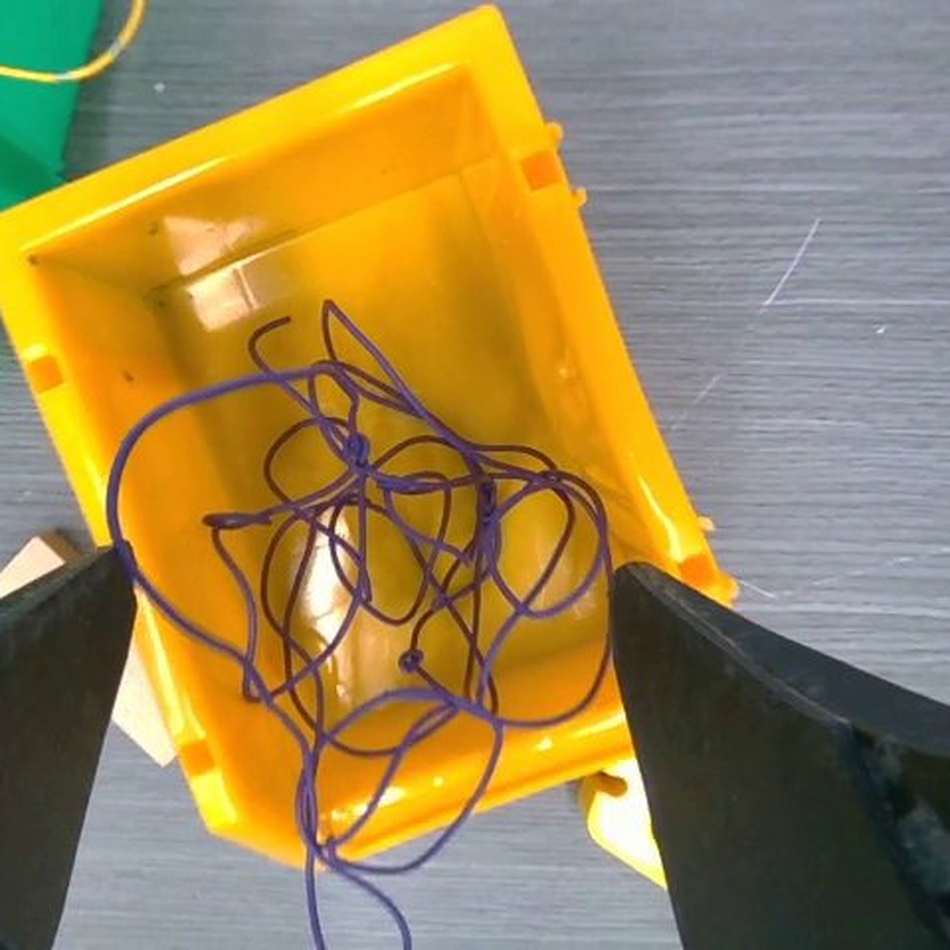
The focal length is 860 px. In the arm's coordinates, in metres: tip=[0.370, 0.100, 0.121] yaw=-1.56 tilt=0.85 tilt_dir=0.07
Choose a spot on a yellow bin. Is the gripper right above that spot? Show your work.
Yellow bin: at (377, 196)
Going straight down, the gripper lands at: (396, 526)
Offset right in the image: about -0.005 m
Offset up in the image: about 0.092 m
Image right, in the arm's axes = (cos(yaw), sin(yaw)) = (cos(-1.56), sin(-1.56)) = (0.011, -1.000)
Image up, in the arm's axes = (-sin(yaw), cos(yaw)) = (1.000, 0.011)
Move = offset right * image right + offset up * image up = -0.005 * (0.011, -1.000) + 0.092 * (1.000, 0.011) = (0.092, 0.006) m
Goal = tip + move = (0.370, 0.100) + (0.092, 0.006) = (0.462, 0.106) m
Distance to move = sqrt(0.092^2 + 0.006^2) = 0.092 m
Lined up (within 0.02 m)? 0.092 >= 0.02, so no
